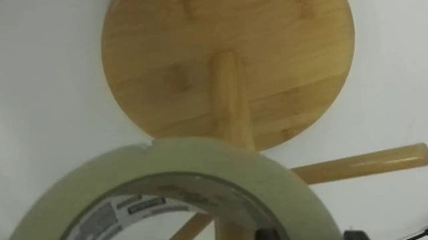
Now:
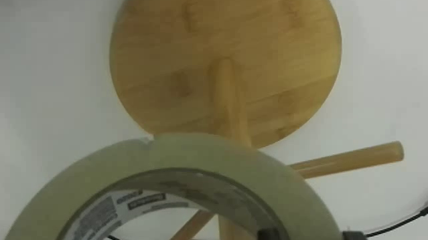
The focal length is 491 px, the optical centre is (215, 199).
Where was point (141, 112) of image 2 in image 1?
[133, 104]
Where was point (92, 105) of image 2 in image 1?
[80, 93]
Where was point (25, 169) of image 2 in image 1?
[5, 159]
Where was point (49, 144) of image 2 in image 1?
[33, 133]
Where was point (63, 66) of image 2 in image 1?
[51, 48]
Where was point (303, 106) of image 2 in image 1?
[309, 108]
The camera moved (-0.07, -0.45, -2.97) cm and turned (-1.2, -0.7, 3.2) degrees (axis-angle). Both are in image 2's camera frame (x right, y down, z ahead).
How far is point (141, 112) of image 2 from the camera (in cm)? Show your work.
In image 1: (133, 104)
Lens distortion: small
Corrected for the turn = (133, 104) rotated by (1.2, 0.7, -3.2) degrees = (133, 98)
Shift in y = 98 - 112 = -14 px
Pixels from centre = 98 - 199 = -101 px
Depth = (focal length × move down - pixels from centre × move ahead) / shift = (491 × (-0.45) - (-101) × (-2.97)) / (-14) = (-220.95 - 299.97) / (-14) = -520.92 / (-14) = 37.2 cm
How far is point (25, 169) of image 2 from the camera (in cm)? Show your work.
In image 1: (5, 159)
Lens distortion: small
Corrected for the turn = (5, 159) rotated by (1.2, 0.7, -3.2) degrees = (10, 160)
Shift in x = 10 - 25 = -15 px
Pixels from centre = 10 - 215 = -205 px
Depth = (focal length × move right - pixels from centre × move ahead) / shift = (491 × (-0.07) - (-205) × (-2.97)) / (-15) = (-34.37 - 608.85) / (-15) = -643.22 / (-15) = 42.9 cm
